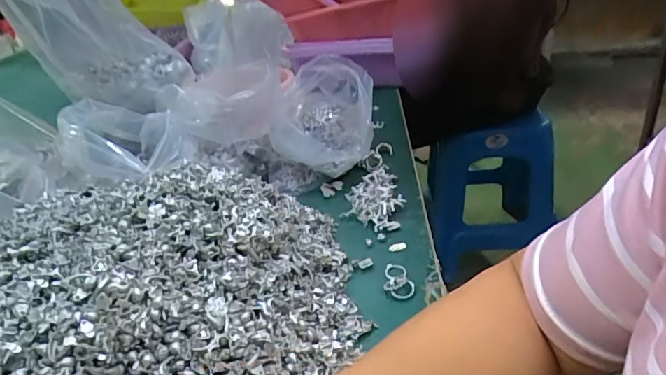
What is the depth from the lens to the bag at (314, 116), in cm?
60.9
